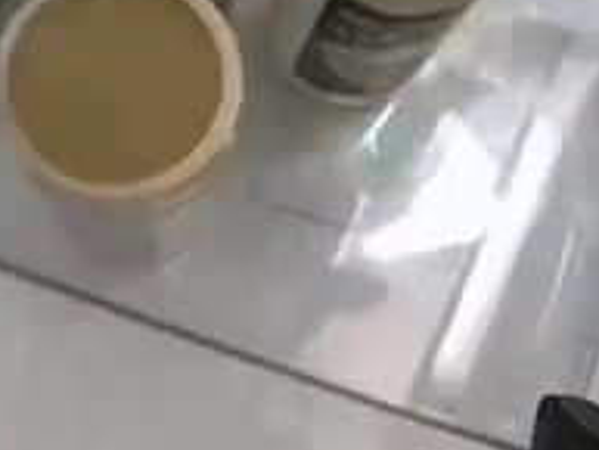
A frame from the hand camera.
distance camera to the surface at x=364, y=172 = 361 mm
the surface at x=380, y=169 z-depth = 362 mm
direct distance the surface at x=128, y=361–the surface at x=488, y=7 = 181 mm
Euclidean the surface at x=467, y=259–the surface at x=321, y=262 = 51 mm
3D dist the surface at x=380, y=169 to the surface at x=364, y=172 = 6 mm
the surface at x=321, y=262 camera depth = 353 mm
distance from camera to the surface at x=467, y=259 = 360 mm
